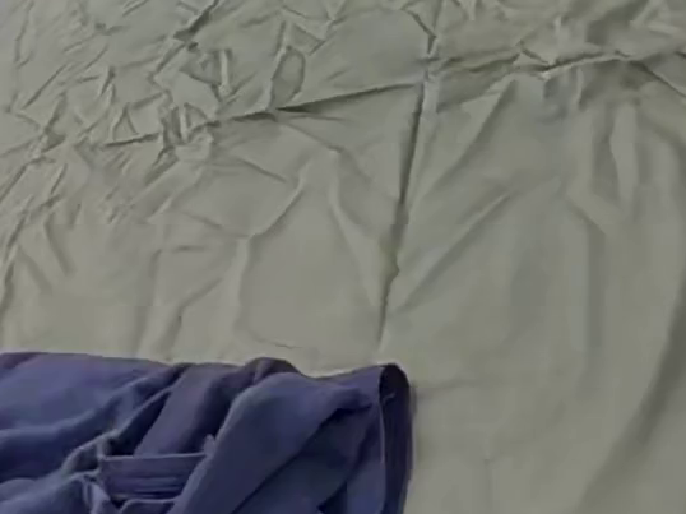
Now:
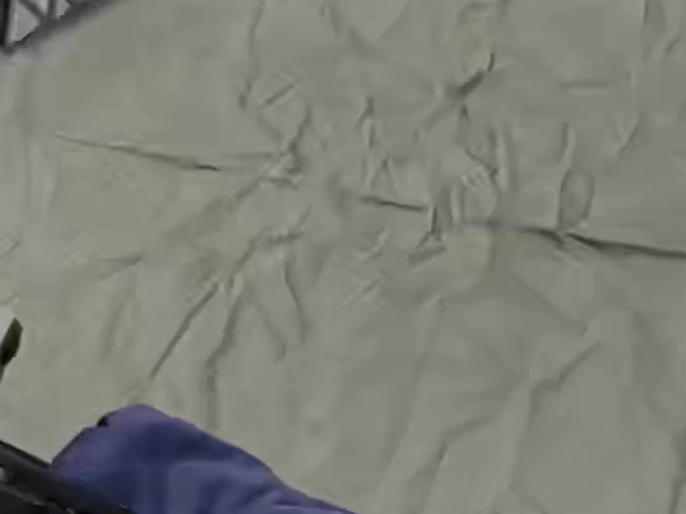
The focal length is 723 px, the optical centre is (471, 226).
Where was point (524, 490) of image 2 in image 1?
[248, 326]
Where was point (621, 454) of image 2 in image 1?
[332, 268]
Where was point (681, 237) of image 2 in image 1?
[383, 77]
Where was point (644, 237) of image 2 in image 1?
[348, 88]
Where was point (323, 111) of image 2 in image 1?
[74, 91]
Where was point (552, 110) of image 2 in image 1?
[269, 17]
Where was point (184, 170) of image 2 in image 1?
out of view
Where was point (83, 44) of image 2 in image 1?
out of view
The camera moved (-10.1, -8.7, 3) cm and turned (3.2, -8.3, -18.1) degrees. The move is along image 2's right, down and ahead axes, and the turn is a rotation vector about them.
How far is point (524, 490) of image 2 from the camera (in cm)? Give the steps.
Same point in image 1: (248, 326)
Lens distortion: too large to triangulate
Depth by eye ≈ 33.6 cm
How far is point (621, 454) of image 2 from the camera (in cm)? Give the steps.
Same point in image 1: (332, 268)
Lens distortion: too large to triangulate
Depth by eye ≈ 34.7 cm
